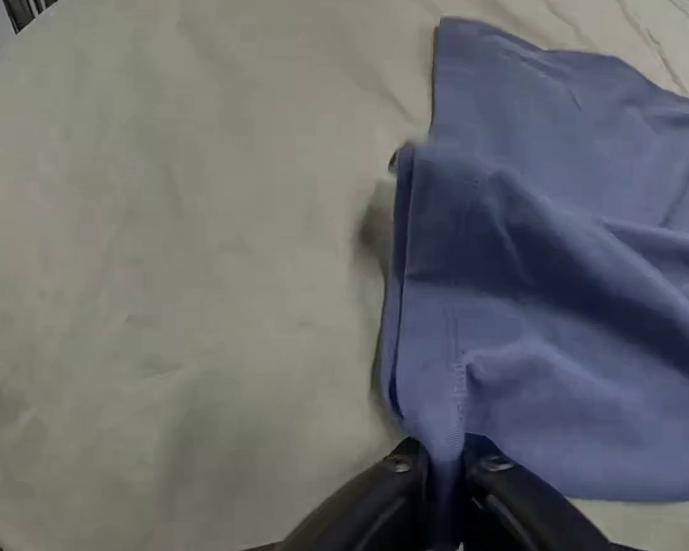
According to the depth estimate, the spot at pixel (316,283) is 6 in from the camera.
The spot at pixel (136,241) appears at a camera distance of 6 in.
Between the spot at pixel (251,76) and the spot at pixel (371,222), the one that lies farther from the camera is the spot at pixel (251,76).
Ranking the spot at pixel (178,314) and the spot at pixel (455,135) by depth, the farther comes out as the spot at pixel (455,135).
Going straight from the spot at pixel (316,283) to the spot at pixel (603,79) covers 10 in.
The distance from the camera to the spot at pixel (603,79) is 8 in.
